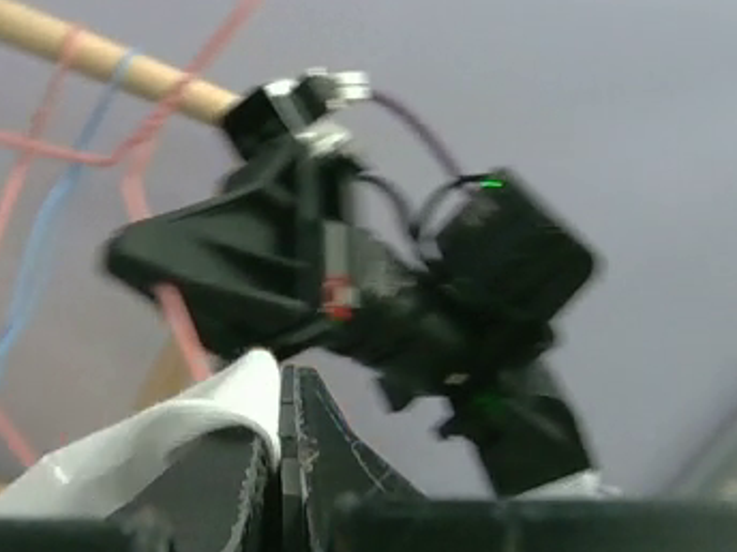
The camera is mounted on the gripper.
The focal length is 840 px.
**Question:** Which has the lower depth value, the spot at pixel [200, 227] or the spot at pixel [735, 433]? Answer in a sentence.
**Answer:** Out of the spot at pixel [200, 227] and the spot at pixel [735, 433], closest to the camera is the spot at pixel [200, 227].

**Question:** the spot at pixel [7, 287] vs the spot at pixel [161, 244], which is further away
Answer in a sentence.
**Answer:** Between the spot at pixel [161, 244] and the spot at pixel [7, 287], the one that lies farther from the camera is the spot at pixel [7, 287].

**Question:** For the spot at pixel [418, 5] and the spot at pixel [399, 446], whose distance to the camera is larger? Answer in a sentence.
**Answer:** Ranking the spot at pixel [418, 5] and the spot at pixel [399, 446] by depth, the farther comes out as the spot at pixel [399, 446].

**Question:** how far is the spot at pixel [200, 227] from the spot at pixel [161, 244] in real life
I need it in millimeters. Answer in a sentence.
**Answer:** In the real scene, the spot at pixel [161, 244] and the spot at pixel [200, 227] are separated by 24 millimeters, point to point.

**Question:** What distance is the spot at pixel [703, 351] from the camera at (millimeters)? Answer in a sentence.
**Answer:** The spot at pixel [703, 351] lies at roughly 772 millimeters from the camera.

